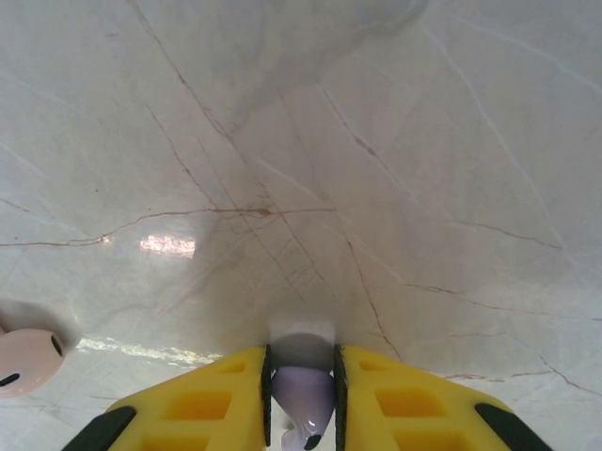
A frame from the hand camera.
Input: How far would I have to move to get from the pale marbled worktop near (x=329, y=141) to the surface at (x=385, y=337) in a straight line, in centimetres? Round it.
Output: 5 cm.
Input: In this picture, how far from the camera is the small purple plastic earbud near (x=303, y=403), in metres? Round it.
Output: 0.09 m.
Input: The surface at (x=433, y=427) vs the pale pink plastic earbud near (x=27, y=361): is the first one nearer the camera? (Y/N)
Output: Y.
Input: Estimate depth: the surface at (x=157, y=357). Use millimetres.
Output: 93 mm.
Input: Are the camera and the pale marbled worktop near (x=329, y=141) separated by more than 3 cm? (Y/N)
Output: Y.
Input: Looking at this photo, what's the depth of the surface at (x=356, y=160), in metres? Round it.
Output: 0.07 m.
